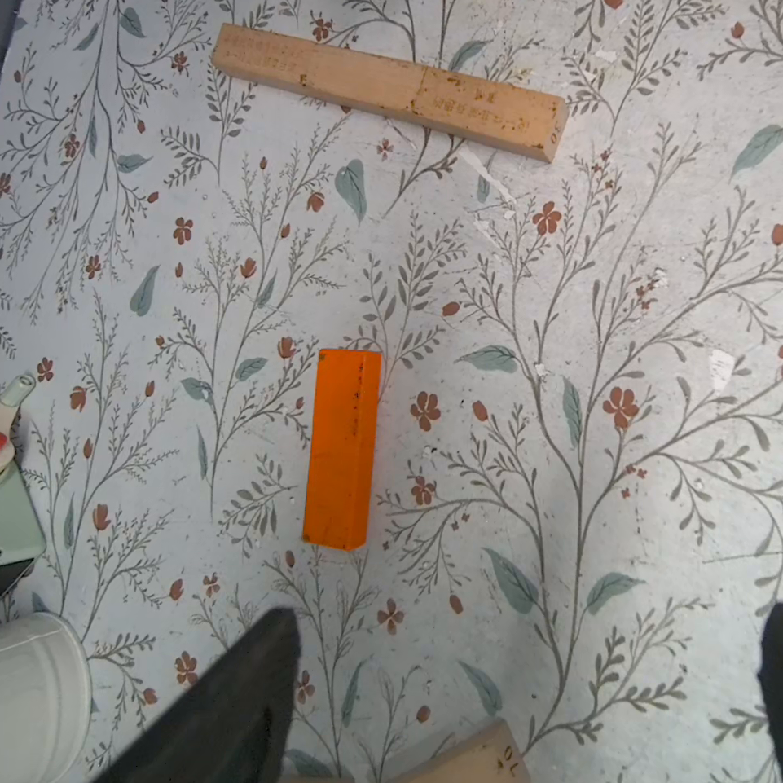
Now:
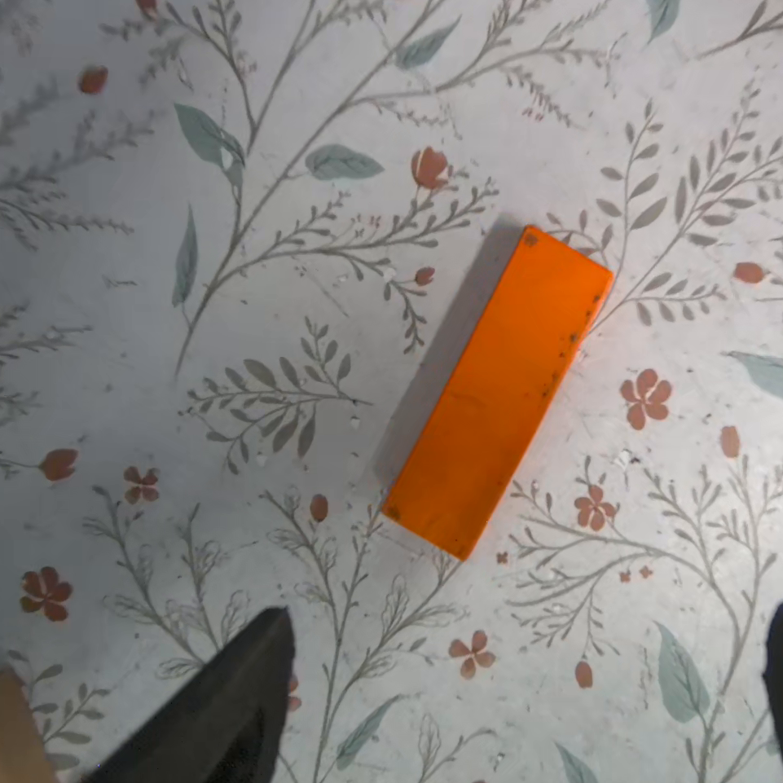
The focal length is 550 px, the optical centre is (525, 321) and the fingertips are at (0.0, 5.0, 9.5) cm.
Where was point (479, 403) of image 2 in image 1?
[329, 455]
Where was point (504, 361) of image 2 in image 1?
[331, 426]
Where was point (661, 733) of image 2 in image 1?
[516, 627]
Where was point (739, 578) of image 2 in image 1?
[520, 495]
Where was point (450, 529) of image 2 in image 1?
[336, 534]
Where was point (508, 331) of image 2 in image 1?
[328, 409]
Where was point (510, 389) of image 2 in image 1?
[338, 439]
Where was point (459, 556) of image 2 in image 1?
[356, 551]
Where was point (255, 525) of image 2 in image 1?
[264, 583]
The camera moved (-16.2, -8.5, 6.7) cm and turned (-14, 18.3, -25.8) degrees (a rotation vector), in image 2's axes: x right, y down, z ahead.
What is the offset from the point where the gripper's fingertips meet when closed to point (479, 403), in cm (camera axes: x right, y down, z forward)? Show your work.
Same point in image 1: (329, 455)
Lens distortion: small
With the camera's turn undone = (329, 455) rotated by (14, -18.3, 25.8) degrees = (88, 173)
Shift in x = 88 - 479 = -391 px
Pixels from centre = 88 - 525 = -437 px
Depth = (focal length * move right - pixels from centre * move ahead) / shift = (550 * (-16.2) - (-437) * 6.7) / (-391) = (-8910 - (-2927.9)) / (-391) = -5982.1 / (-391) = 15.3 cm
Right of the camera = (x - centre x) * depth / focal length = (479 - 525) * 15.3 / 550 = -1.3 cm
Down from the camera = (y - centre y) * depth / focal length = (403 - 321) * 15.3 / 550 = 2.3 cm
Offset = (right, down, depth) - fingertips = (-1.3, 2.3, 15.3) - (0.0, 5.0, 9.5) = (-1.3, -2.7, 5.8) cm
Between the fingers? no
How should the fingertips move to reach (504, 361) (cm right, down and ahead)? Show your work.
Same point in image 1: (331, 426)
Lens distortion: small
With the camera's turn undone = (331, 426) rotated by (14, -18.3, 25.8) degrees = (102, 142)
Shift in x = 102 - 504 = -402 px
Pixels from centre = 102 - 525 = -423 px
Depth = (focal length * move right - pixels from centre * move ahead) / shift = (550 * (-16.2) - (-423) * 6.7) / (-402) = (-8910 - (-2834.1)) / (-402) = -6075.9 / (-402) = 15.1 cm
Right of the camera = (x - centre x) * depth / focal length = (504 - 525) * 15.1 / 550 = -0.6 cm
Down from the camera = (y - centre y) * depth / focal length = (361 - 321) * 15.1 / 550 = 1.1 cm
Offset = (right, down, depth) - fingertips = (-0.6, 1.1, 15.1) - (0.0, 5.0, 9.5) = (-0.6, -3.9, 5.6) cm
Between the fingers? no
